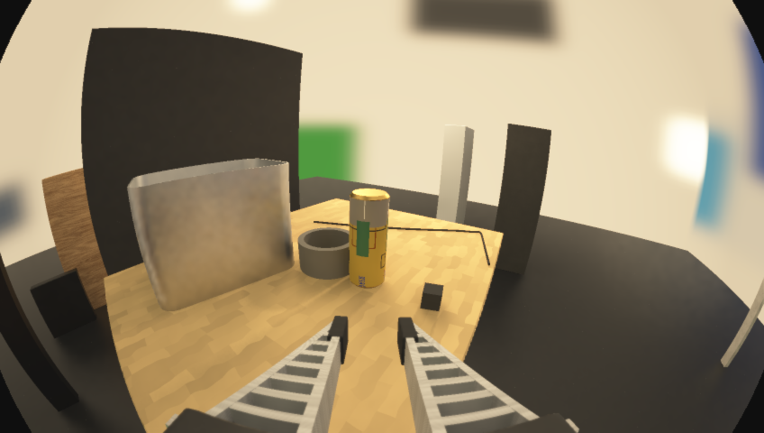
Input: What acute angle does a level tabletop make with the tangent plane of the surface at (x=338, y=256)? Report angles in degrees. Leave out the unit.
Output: 90
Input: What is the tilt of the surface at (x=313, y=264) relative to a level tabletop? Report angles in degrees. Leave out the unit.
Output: 90
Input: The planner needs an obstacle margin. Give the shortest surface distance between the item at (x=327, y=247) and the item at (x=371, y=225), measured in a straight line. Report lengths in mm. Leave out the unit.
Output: 4
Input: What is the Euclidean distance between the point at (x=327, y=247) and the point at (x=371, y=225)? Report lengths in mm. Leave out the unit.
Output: 156
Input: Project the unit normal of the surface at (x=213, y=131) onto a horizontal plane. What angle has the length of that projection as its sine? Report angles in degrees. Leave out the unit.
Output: 90
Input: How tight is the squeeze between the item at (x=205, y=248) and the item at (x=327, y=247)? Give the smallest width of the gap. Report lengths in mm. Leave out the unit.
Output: 11
